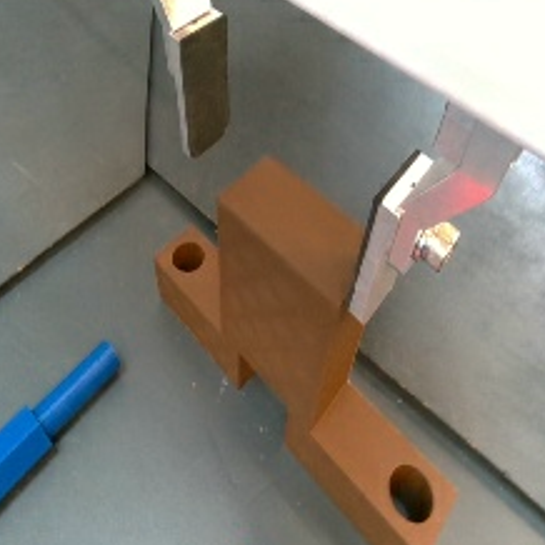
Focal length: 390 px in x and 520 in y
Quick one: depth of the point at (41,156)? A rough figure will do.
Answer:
~26 centimeters
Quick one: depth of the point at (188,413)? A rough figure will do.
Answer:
~21 centimeters
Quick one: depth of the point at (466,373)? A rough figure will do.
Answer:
~21 centimeters
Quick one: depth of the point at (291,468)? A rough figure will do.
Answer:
~20 centimeters
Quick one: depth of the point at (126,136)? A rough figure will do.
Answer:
~30 centimeters
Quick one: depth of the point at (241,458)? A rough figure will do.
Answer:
~20 centimeters
